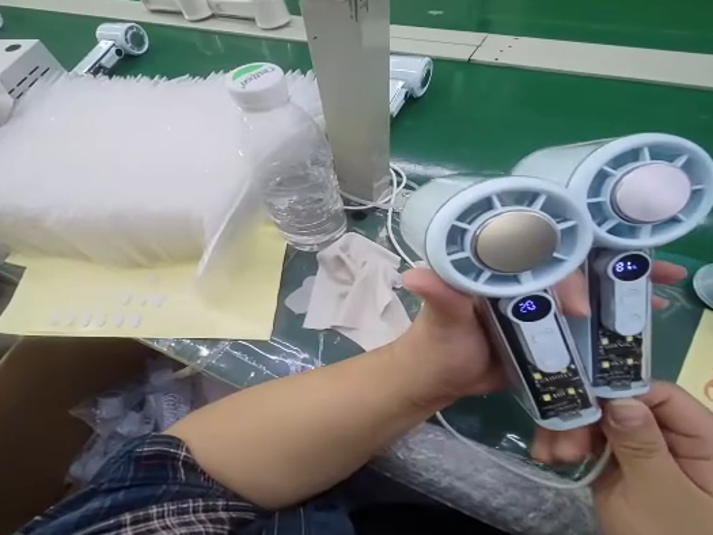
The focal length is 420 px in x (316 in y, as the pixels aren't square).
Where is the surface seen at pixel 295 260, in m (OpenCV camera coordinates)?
(-0.059, -0.010, 0.401)

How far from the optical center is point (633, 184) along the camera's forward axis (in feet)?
0.54

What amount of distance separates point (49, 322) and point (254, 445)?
0.28 metres

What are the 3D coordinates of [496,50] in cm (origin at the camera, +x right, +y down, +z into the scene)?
(18.5, -38.1, 55.5)

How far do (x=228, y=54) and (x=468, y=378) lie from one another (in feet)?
2.82

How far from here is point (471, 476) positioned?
301 mm

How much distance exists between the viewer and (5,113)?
0.37 meters

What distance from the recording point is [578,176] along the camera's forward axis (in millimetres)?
165

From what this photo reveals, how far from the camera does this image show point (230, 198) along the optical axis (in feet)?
0.97

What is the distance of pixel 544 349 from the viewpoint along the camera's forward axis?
0.19m

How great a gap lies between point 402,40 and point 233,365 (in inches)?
23.29

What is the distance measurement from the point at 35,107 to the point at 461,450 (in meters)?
0.54

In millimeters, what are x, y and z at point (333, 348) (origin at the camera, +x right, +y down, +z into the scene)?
(-21, 86, 353)

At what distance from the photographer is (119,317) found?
0.38 meters

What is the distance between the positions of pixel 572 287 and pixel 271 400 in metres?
0.19

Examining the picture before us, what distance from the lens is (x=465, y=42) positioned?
1.847 ft

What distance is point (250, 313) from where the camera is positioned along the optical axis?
1.228ft
